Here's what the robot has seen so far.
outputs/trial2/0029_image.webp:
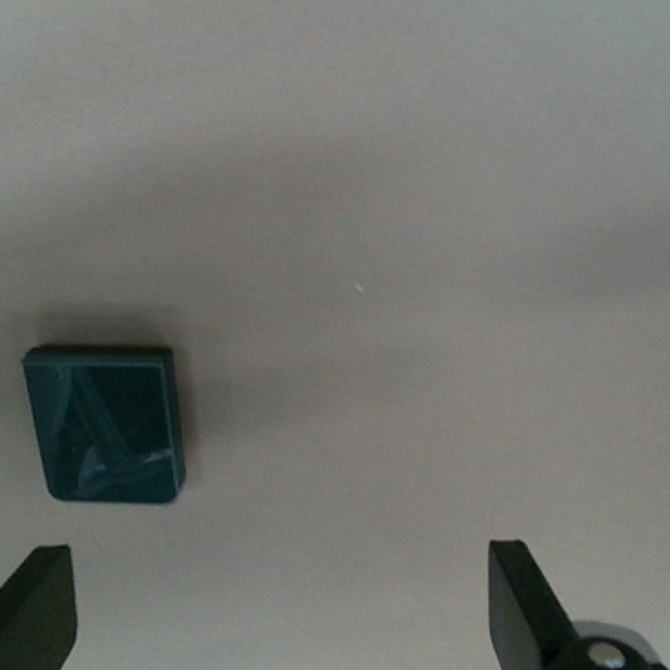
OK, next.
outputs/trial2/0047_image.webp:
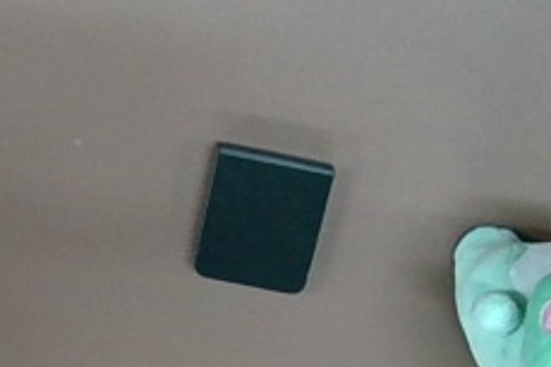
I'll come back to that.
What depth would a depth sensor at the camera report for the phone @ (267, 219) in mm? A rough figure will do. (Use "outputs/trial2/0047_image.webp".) 568 millimetres
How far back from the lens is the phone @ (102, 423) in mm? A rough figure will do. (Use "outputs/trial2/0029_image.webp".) 345 millimetres
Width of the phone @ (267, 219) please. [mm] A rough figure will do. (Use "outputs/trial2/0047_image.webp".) 73 millimetres
